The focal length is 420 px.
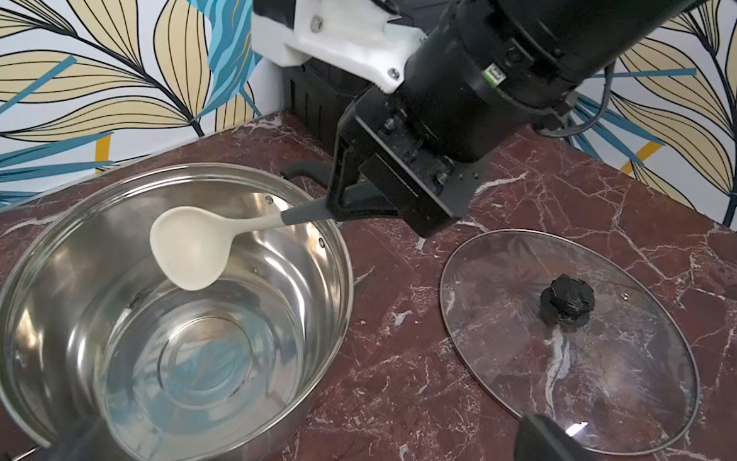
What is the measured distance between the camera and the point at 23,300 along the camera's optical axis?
296mm

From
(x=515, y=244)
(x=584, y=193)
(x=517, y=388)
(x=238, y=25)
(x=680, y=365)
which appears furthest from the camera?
(x=584, y=193)

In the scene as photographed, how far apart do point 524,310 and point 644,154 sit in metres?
0.411

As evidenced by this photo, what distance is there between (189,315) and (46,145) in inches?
12.33

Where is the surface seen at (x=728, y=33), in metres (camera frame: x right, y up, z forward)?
(0.456, 0.241, 0.594)

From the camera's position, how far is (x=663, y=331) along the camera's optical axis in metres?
0.502

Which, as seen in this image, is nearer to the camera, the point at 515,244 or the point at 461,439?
the point at 461,439

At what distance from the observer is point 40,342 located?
30.6 cm

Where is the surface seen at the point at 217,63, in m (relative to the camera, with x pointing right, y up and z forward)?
(-0.235, 0.242, 0.613)

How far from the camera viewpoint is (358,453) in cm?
36.7

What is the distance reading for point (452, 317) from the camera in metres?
0.473

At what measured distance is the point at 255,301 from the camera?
0.442 m

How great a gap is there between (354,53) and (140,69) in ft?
1.568

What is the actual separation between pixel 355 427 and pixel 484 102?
298mm

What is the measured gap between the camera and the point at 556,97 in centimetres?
17.3

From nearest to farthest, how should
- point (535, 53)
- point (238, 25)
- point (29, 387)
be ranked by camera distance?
point (535, 53) → point (29, 387) → point (238, 25)

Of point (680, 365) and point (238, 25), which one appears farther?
point (238, 25)

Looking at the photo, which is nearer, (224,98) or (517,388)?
(517,388)

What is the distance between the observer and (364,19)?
202 millimetres

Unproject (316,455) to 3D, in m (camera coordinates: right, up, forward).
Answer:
(-0.045, -0.171, 0.360)

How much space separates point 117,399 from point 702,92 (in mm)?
802

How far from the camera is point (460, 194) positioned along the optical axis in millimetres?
194

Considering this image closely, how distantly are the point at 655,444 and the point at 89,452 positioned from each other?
46.7 cm
